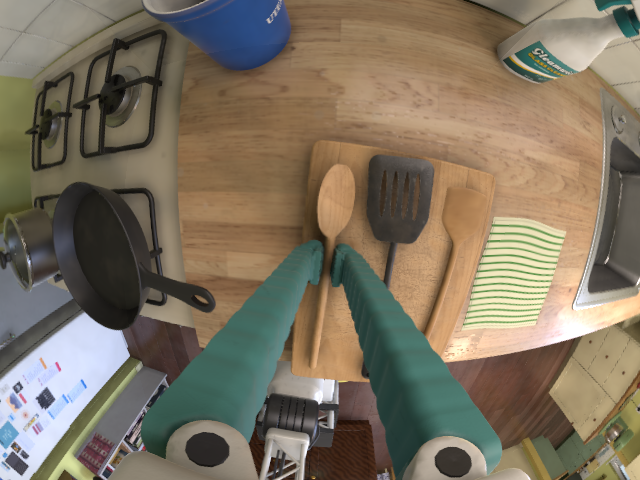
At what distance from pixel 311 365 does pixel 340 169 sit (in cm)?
28.2

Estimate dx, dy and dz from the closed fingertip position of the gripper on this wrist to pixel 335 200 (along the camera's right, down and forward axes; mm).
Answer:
(9, -71, -22)

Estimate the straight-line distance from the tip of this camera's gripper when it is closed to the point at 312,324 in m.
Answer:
0.10

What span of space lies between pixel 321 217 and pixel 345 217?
0.03m

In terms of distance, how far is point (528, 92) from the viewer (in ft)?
0.82

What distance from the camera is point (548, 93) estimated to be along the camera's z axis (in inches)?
9.64

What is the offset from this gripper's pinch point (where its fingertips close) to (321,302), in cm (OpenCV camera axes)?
(-0.6, 5.2, 1.0)

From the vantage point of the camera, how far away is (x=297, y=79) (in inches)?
10.84

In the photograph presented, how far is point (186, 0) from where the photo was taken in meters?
0.16

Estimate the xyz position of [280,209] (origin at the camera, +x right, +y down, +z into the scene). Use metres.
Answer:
(-0.051, -0.040, 0.323)

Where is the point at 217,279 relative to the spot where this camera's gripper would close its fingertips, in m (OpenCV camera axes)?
(-0.163, 0.033, 0.055)

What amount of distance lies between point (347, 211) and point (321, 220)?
0.04 m

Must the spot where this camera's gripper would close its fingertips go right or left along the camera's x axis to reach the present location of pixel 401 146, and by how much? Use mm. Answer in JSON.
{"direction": "right", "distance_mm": 95}

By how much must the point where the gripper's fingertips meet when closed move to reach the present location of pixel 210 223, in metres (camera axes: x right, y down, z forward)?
(-0.163, -0.050, 0.031)

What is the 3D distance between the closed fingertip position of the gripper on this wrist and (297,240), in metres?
0.06

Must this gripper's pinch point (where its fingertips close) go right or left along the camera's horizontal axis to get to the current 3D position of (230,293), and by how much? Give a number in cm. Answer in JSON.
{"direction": "left", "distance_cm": 14.5}

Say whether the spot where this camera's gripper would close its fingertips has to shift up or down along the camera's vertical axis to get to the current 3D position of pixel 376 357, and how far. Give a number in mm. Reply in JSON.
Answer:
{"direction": "down", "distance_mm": 28}

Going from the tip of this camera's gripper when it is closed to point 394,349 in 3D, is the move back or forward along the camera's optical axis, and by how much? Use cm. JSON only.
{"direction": "back", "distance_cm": 20.6}

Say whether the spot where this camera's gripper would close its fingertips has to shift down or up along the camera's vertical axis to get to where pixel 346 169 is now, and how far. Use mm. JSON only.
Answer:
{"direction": "up", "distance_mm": 104}

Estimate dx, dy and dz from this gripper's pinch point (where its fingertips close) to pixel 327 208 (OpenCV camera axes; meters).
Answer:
(0.000, -0.062, -0.025)
